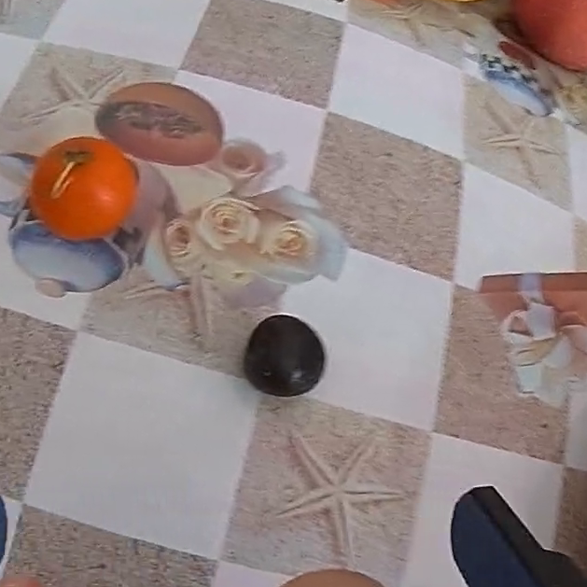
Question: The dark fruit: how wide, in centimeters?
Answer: 2.6 centimetres

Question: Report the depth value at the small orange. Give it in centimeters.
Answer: 17.7 centimetres

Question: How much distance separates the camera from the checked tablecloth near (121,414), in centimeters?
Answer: 18.6 centimetres

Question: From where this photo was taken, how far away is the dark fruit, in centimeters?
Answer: 18.0 centimetres

